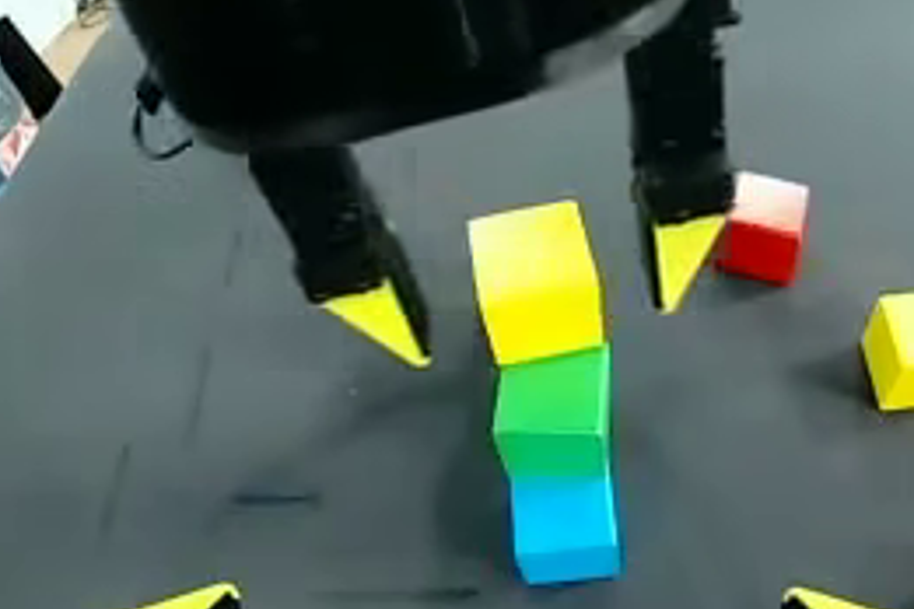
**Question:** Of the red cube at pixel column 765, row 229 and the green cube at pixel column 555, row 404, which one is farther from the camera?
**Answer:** red cube

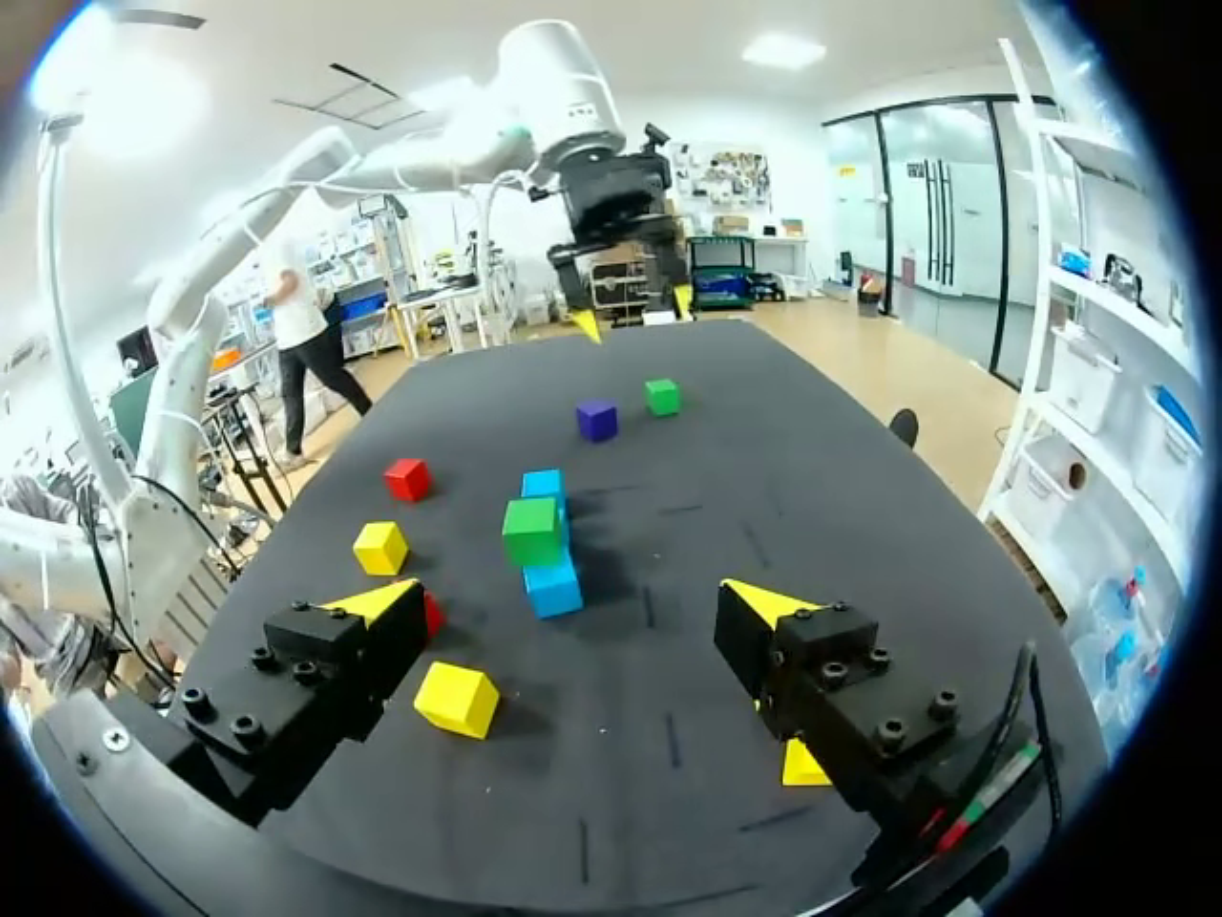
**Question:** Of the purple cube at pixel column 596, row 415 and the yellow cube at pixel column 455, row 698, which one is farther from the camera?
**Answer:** purple cube

